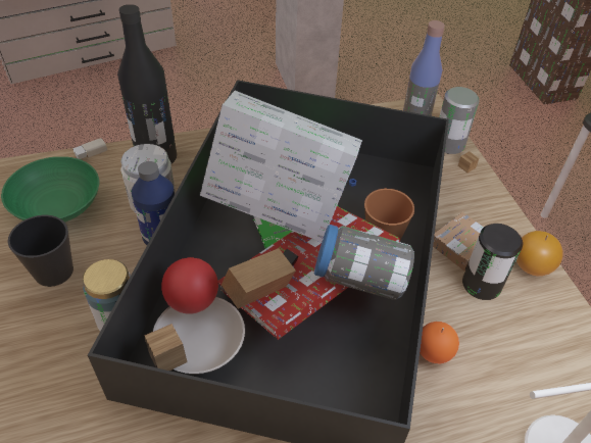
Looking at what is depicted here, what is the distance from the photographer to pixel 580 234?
7.243ft

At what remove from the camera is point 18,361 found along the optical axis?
0.888 m

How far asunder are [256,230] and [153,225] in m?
0.175

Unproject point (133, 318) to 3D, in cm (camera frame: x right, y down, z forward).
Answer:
(-22.8, 13.7, 87.5)

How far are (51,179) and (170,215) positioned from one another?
307 mm

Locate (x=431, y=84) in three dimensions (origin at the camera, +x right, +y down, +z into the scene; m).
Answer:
(0.262, -0.265, 1.167)

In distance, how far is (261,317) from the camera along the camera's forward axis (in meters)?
0.868

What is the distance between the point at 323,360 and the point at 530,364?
31.4 cm

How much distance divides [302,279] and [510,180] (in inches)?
67.93

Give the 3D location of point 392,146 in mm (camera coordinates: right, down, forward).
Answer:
(188, -145, 1172)

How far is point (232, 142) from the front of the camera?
0.905 metres

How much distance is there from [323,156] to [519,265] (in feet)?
1.344

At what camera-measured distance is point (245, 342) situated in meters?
0.913

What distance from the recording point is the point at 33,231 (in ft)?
3.169

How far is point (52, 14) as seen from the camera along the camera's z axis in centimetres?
256.5

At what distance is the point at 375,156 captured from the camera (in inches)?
47.24

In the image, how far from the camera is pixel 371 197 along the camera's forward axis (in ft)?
3.340

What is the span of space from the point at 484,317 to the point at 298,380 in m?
0.315
